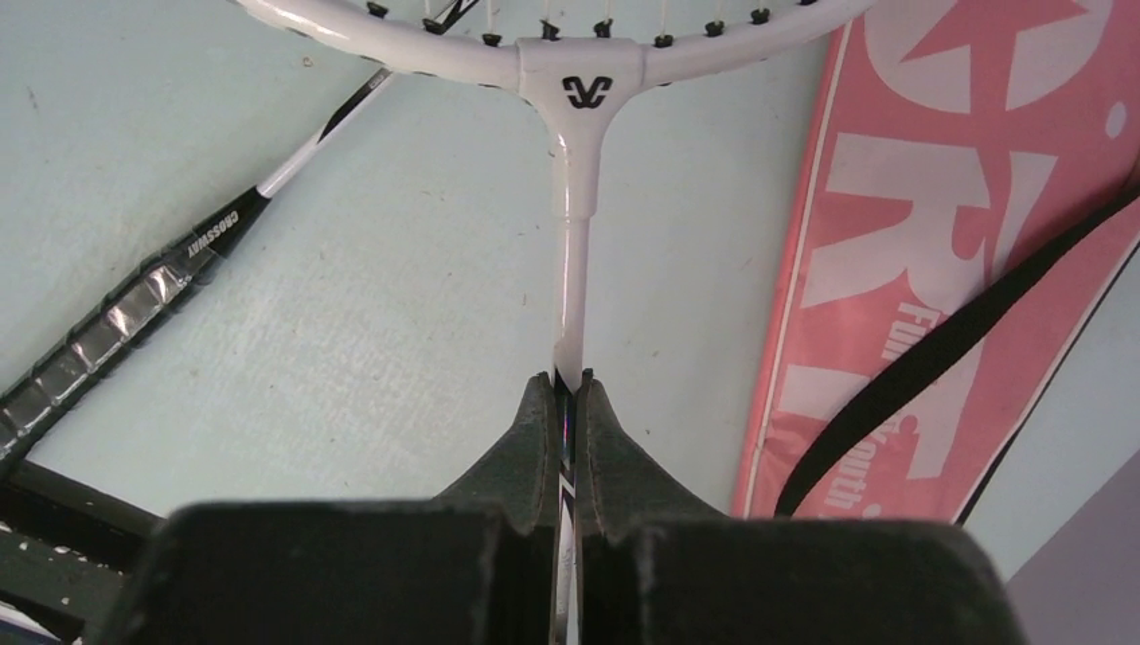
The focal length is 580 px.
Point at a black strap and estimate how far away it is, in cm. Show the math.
Pixel: (944, 346)
Endpoints: (780, 494), (1080, 220)
Span in pixels = sqrt((1080 - 780)**2 + (494 - 220)**2) = 406 px
Actual span ~ 19.8 cm
Distance = focal length * actual span / span in pixels = 580 * 19.8 / 406 = 28.3 cm
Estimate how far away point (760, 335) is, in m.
0.314
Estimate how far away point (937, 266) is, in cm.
27.5
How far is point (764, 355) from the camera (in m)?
0.306
